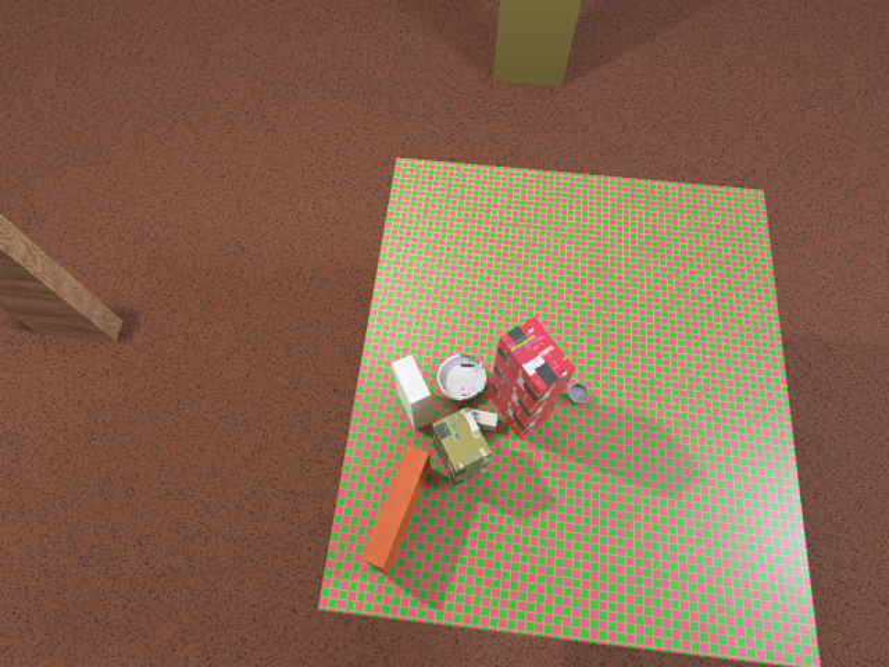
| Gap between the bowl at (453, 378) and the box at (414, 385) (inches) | 1.4 |
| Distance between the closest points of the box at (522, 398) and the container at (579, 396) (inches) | 2.1 |
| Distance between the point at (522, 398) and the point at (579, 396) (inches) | 8.3 |
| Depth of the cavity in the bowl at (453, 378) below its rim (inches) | 0.6 |
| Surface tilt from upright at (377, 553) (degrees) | 90 |
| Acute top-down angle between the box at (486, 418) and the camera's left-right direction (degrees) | 12 |
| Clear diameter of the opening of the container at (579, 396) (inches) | 1.3 |
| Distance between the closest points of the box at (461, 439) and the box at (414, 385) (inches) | 1.4 |
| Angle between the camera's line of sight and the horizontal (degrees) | 66 |
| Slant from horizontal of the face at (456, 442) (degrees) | 0 |
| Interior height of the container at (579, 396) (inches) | 0.6 |
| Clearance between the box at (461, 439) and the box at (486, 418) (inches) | 0.3 |
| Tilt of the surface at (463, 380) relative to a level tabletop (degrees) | 0 |
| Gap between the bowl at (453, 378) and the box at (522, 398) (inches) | 0.4 |
